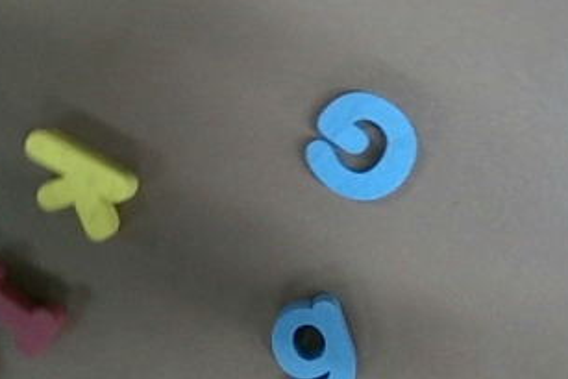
Input: I'm about to grab the small blue letter at pixel (x=352, y=110). How wide is it? Report lengths in millimetres.
Output: 31mm
Input: Please report the distance between the lens and the small blue letter at pixel (x=352, y=110). Report lengths in millimetres.
Output: 213mm
